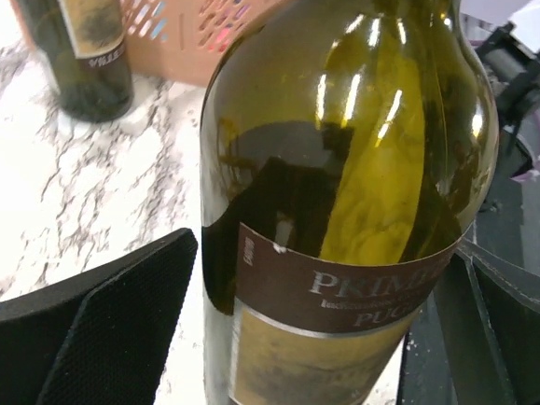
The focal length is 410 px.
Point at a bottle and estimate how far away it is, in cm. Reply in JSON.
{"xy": [349, 141], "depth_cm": 7.3}
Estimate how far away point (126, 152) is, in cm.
39.4
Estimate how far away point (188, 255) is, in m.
0.14
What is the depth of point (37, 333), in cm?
6.6
